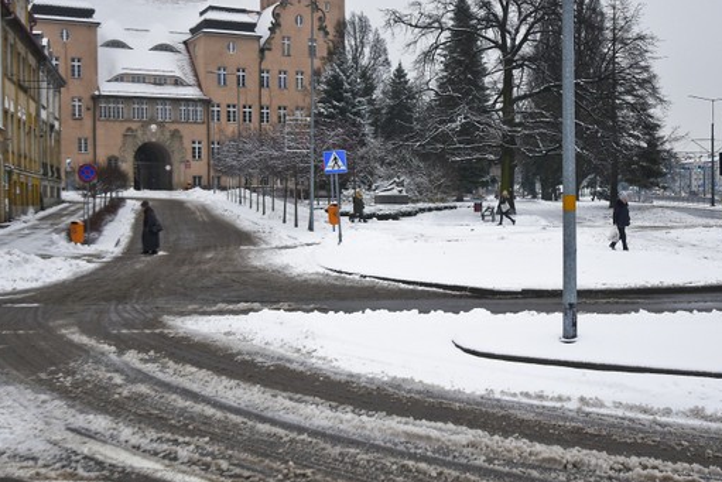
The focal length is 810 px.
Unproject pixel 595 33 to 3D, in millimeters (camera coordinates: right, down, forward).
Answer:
(12656, -11207, 43123)

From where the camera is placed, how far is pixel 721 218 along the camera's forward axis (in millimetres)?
48854

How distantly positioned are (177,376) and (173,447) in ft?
8.41

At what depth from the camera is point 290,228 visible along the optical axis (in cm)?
3790

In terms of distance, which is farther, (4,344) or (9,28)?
(9,28)

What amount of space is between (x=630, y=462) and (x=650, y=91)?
132ft

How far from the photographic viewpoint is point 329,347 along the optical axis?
10.1 m

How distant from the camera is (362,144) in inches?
2481

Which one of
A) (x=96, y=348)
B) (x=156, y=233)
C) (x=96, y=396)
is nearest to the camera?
(x=96, y=396)

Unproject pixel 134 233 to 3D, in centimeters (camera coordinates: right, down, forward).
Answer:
(-999, -33, 3611)

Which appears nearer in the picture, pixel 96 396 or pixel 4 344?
pixel 96 396

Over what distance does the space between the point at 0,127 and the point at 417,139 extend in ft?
68.2

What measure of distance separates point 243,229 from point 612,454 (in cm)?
3282

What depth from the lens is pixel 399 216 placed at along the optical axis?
43.8 metres

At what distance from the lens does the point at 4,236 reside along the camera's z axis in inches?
1204

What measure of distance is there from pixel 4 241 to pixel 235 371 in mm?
23220

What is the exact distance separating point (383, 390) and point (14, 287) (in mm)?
12940

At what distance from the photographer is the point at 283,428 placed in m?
6.42

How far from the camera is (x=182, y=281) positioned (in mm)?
19219

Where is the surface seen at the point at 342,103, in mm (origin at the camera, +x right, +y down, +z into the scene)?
(-1538, -11592, 68193)

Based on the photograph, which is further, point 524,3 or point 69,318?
point 524,3

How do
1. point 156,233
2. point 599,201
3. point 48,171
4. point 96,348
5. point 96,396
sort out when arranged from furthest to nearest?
point 599,201 > point 48,171 > point 156,233 > point 96,348 > point 96,396

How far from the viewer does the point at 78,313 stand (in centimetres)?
1367
